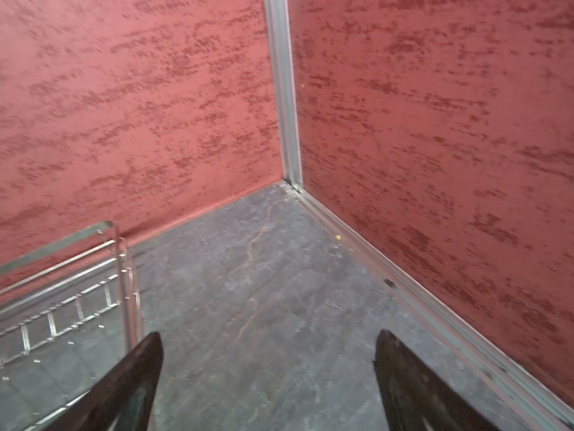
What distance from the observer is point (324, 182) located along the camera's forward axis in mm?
546

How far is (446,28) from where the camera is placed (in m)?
0.247

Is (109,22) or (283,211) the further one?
(283,211)

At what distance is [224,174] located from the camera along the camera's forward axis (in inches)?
21.61

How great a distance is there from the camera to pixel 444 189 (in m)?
0.314

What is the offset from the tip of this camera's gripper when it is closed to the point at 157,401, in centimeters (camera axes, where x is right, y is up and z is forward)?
(-14.1, -15.3, 17.6)

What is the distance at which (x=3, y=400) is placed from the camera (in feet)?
0.916

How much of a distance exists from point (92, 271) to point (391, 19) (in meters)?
0.601

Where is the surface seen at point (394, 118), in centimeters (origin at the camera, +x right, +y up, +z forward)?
(14.1, 12.1, 33.4)

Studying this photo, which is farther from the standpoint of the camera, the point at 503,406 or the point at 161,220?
the point at 161,220

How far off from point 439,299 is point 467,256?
9.8 cm

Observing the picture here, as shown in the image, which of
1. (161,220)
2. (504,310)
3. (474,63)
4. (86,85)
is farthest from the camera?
(161,220)

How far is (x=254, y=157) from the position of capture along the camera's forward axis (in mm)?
571

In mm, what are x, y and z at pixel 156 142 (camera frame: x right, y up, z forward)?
(-251, 131, 440)

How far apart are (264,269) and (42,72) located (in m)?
0.430

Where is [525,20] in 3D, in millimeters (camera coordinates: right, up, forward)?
(184, 142, 203)

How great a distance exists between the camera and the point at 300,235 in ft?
1.478

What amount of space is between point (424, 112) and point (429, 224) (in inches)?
5.52

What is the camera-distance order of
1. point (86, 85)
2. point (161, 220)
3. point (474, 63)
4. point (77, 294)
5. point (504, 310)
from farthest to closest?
1. point (161, 220)
2. point (77, 294)
3. point (86, 85)
4. point (504, 310)
5. point (474, 63)

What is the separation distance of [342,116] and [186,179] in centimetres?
33.6

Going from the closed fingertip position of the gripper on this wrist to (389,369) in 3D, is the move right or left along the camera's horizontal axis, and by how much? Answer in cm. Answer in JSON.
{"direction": "right", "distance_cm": 4.4}

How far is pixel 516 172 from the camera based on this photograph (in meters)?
0.247

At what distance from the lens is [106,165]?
411 mm

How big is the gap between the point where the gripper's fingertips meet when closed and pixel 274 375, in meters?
0.227

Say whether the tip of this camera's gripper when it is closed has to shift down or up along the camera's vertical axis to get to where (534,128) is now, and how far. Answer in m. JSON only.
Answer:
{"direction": "up", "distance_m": 0.118}

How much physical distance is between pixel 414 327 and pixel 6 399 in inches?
20.55
